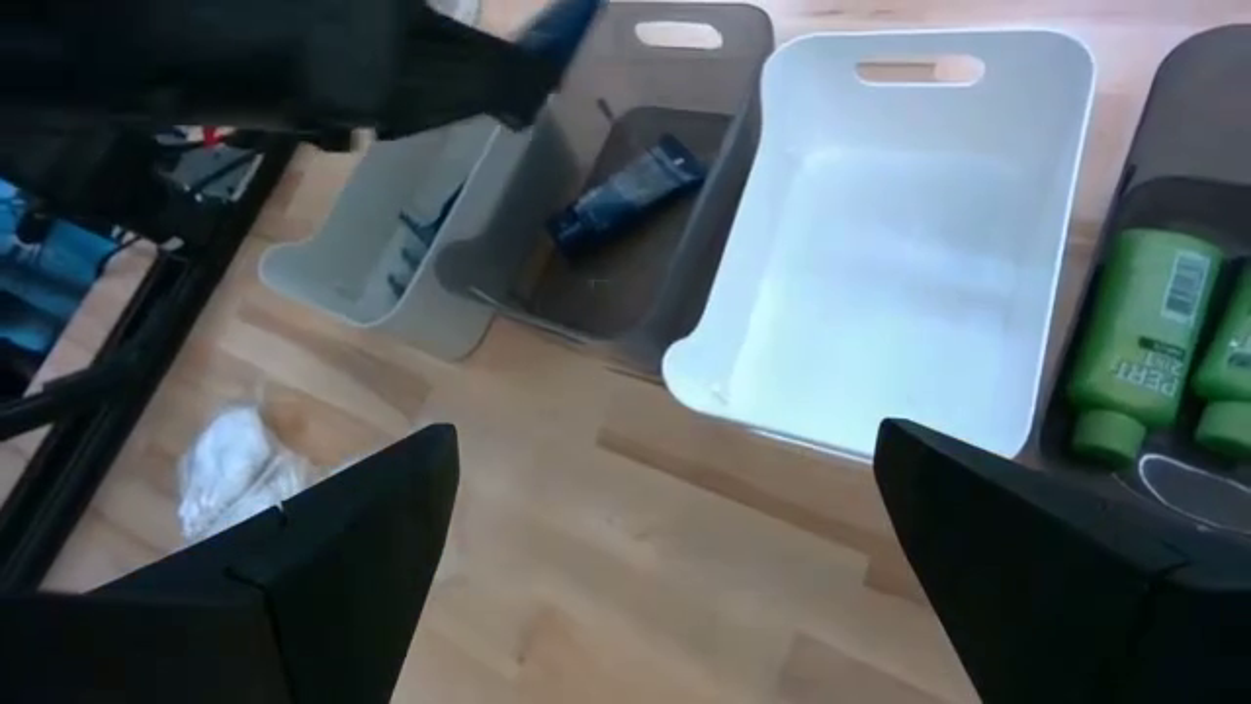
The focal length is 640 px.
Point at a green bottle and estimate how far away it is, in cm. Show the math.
Position in the image: (1136, 352)
Opposite edges: (1104, 461), (1171, 232)
Span in pixels = sqrt((1171 - 1104)^2 + (461 - 232)^2) = 239 px
Actual span: about 10.1 cm
Distance from the camera = focal length * actual span / span in pixels = 640 * 10.1 / 239 = 27.0 cm
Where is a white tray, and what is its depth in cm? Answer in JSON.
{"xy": [874, 321], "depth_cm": 32.8}
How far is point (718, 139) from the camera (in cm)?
40.6
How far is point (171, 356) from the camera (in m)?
0.545
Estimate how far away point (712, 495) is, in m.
0.331
